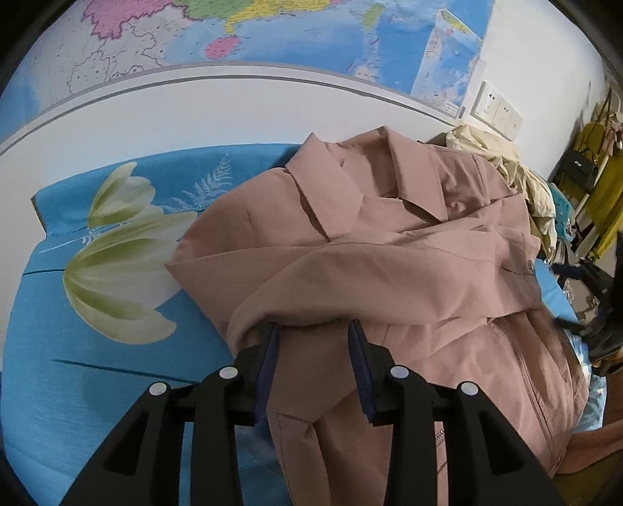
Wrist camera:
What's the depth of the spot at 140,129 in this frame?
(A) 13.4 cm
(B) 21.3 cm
(B)

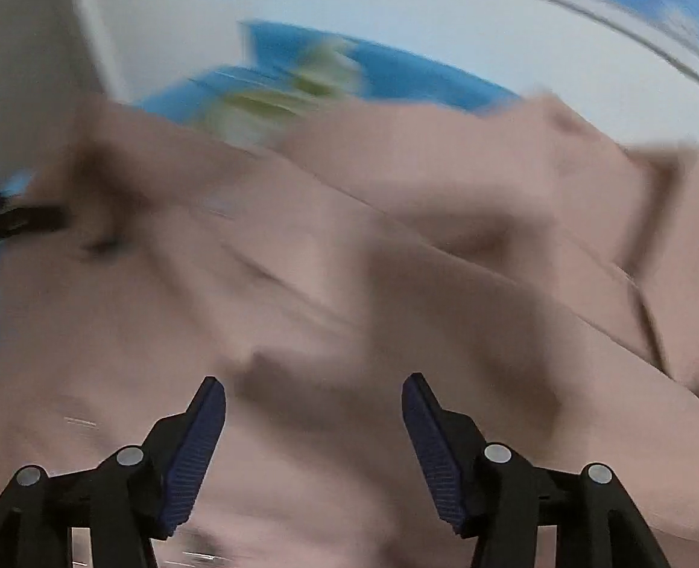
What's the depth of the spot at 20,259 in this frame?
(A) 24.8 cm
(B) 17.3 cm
(B)

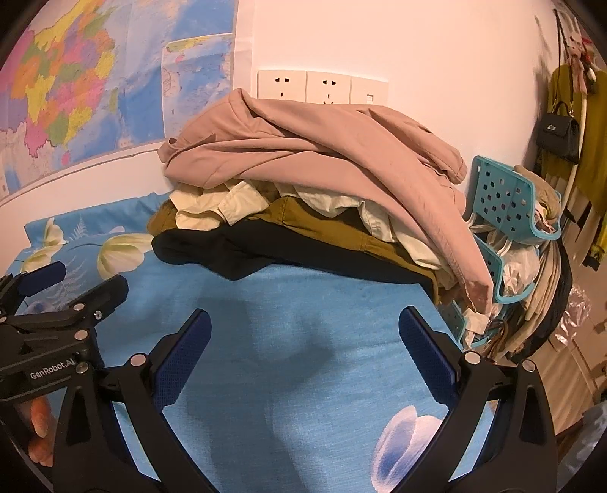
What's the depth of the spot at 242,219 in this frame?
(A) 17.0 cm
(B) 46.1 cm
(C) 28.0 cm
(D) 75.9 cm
(C)

